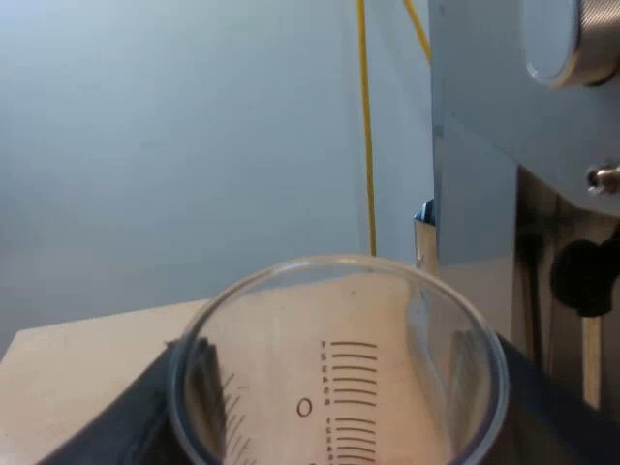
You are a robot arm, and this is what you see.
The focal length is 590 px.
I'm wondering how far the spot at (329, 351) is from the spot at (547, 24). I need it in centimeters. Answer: About 11.2 centimeters apart.
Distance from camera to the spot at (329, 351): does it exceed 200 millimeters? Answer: no
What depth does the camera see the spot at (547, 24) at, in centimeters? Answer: Its depth is about 16.6 centimeters.
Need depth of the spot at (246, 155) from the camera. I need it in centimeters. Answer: Its depth is about 102.5 centimeters.
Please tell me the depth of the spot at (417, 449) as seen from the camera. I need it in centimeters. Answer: 13.1 centimeters from the camera.
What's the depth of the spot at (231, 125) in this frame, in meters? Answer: Close to 1.002 meters.
